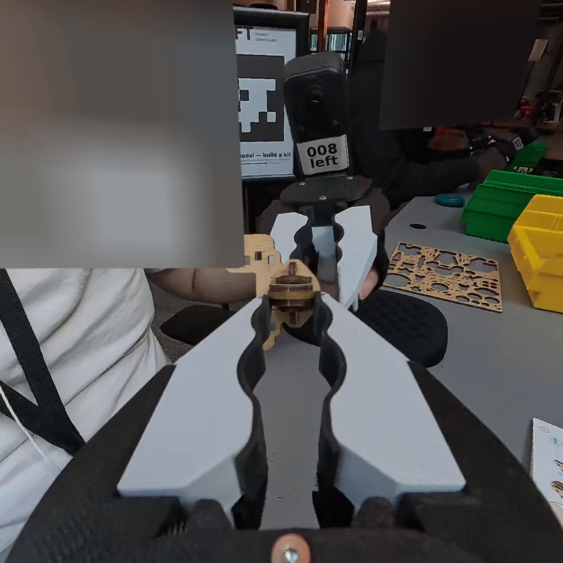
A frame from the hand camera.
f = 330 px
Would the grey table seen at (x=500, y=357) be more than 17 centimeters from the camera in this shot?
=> Yes.
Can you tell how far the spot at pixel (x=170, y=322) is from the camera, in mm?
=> 586 millimeters.
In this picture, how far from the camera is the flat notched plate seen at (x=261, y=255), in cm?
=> 15.5 centimeters.
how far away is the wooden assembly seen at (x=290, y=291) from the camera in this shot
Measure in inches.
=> 5.4 inches.
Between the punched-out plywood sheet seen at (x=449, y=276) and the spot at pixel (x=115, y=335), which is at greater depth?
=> The punched-out plywood sheet seen at (x=449, y=276).
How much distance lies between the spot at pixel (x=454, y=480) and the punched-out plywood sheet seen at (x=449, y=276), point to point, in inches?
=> 19.6 inches.
